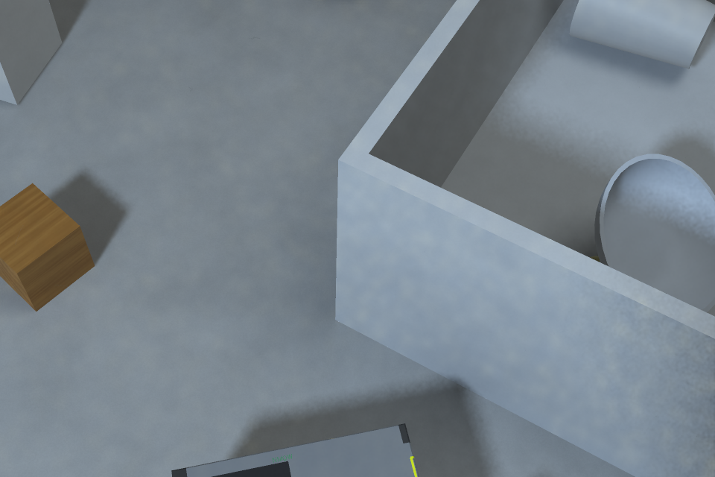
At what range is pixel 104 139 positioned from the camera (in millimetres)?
717

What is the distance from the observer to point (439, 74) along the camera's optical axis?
0.56m

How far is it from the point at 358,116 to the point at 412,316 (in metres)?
0.21

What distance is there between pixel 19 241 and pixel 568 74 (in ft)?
1.38

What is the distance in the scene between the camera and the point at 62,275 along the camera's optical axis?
63.6 centimetres

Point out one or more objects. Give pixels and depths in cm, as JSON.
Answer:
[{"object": "bowl", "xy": [660, 228], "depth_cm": 63.6}]

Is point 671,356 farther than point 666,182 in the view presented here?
No

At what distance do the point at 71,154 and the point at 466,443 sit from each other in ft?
1.14

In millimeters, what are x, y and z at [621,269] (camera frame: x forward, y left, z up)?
(615, -164, -19)

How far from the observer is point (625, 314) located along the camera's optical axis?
1.545ft

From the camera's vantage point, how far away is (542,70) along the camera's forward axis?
762 millimetres

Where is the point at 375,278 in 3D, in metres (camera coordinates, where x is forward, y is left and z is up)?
(0.572, -0.011, -0.023)

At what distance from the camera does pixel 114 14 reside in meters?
0.79

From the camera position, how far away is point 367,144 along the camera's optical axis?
50.5 centimetres

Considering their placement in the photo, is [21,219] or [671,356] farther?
[21,219]

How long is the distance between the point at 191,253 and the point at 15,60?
19.7cm

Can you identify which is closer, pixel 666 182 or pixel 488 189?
pixel 666 182

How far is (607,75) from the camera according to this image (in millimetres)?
761
